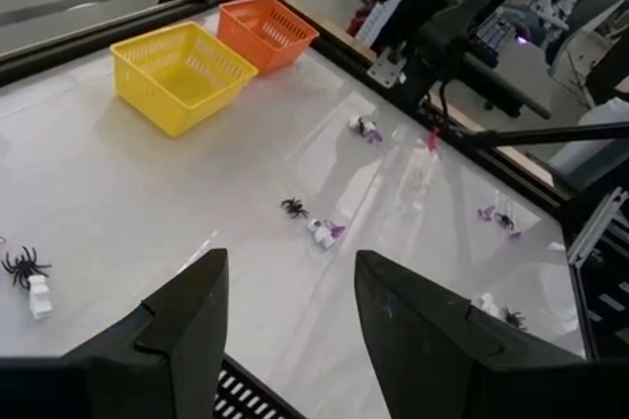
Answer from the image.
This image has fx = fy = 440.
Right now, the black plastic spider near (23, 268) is 0.28 meters from the gripper tips.
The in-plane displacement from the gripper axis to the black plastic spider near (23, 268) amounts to 0.18 meters to the left and 0.11 meters down.
